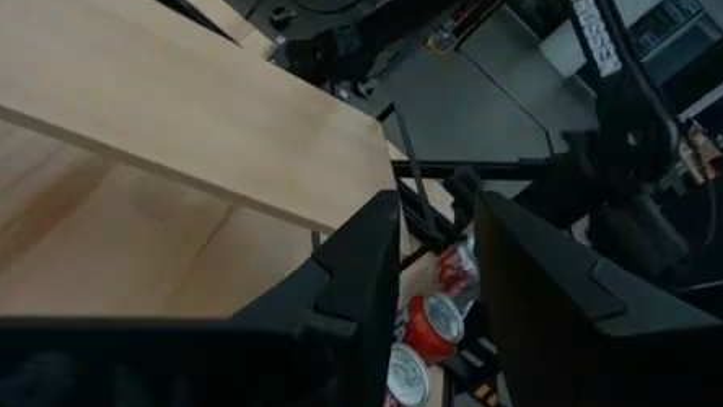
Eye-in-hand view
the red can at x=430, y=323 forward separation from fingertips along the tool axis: 312 millimetres
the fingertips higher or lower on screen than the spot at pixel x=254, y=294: higher
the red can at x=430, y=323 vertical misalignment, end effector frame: 293 millimetres down
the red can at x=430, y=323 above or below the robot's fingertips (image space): below
